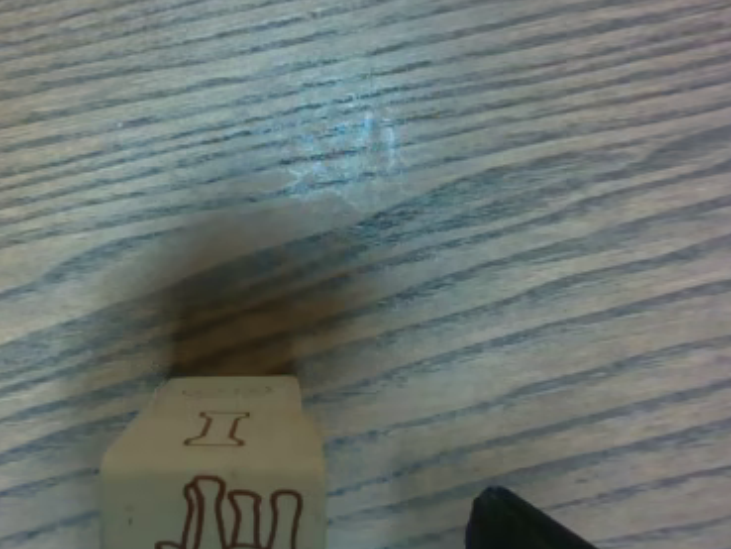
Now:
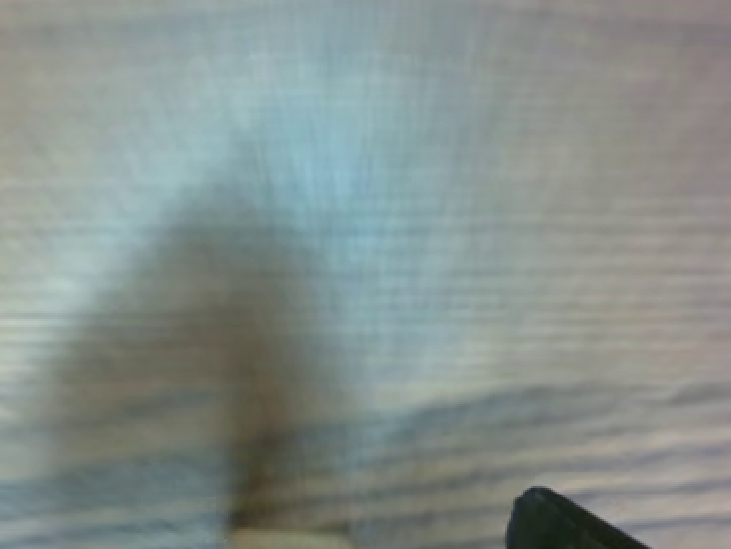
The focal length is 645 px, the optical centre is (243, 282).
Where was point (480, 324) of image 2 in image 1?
[413, 113]
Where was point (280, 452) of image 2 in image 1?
[216, 293]
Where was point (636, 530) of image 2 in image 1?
[628, 314]
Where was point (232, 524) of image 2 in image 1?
[178, 379]
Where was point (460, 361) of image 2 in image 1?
[398, 159]
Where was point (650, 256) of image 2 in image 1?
[598, 2]
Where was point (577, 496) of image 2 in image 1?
[554, 287]
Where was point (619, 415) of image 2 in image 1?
[588, 188]
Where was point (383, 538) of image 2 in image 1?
[344, 368]
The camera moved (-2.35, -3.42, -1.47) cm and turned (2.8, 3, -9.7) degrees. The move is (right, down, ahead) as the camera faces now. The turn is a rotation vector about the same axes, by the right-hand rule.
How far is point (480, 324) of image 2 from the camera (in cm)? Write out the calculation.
Match in image 1: (413, 113)
Lens distortion: small
With the camera's turn undone = (413, 113) rotated by (-2.8, -3, 9.7) degrees = (399, 175)
Shift in y = 175 − 324 = -149 px
Pixels from centre = 175 − 282 = -107 px
Depth = (focal length × move down − pixels from centre × move ahead) / shift = (645 × (-3.42) − (-107) × (-1.47)) / (-149) = (-2205.9 − 157.29) / (-149) = -2363.19 / (-149) = 15.9 cm
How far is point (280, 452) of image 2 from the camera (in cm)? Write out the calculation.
Match in image 1: (216, 293)
Lens distortion: small
With the camera's turn undone = (216, 293) rotated by (-2.8, -3, 9.7) degrees = (178, 317)
Shift in y = 317 − 452 = -135 px
Pixels from centre = 317 − 282 = 35 px
Depth = (focal length × move down − pixels from centre × move ahead) / shift = (645 × (-3.42) − 35 × (-1.47)) / (-135) = (-2205.9 − (-51.45)) / (-135) = -2154.45 / (-135) = 16.0 cm
